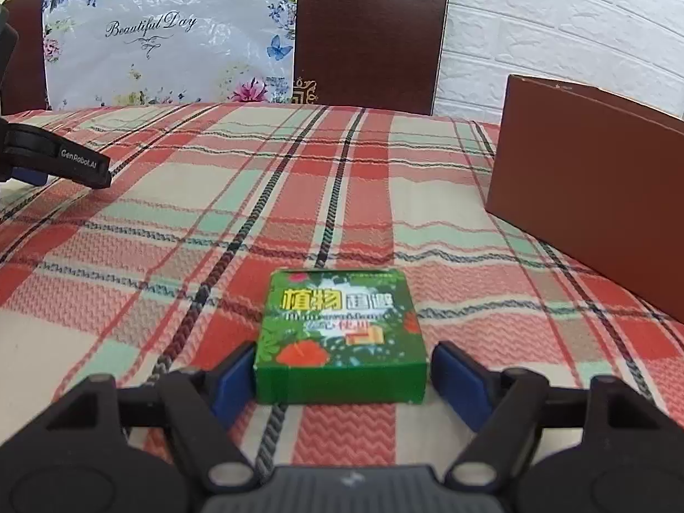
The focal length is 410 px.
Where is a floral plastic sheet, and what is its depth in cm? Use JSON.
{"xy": [165, 36], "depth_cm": 50.1}
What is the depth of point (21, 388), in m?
0.112
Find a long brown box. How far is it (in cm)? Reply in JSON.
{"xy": [635, 229], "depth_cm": 19.5}
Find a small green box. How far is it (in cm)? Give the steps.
Pixel: (340, 334)
Edges: (257, 337), (423, 337)
Size in the image = 423 - 257 = 166 px
Real size ~ 5.2 cm
Distance = focal length * real size / size in the image = 410 * 5.2 / 166 = 12.8 cm
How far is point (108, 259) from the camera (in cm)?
19.3
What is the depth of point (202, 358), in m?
0.145
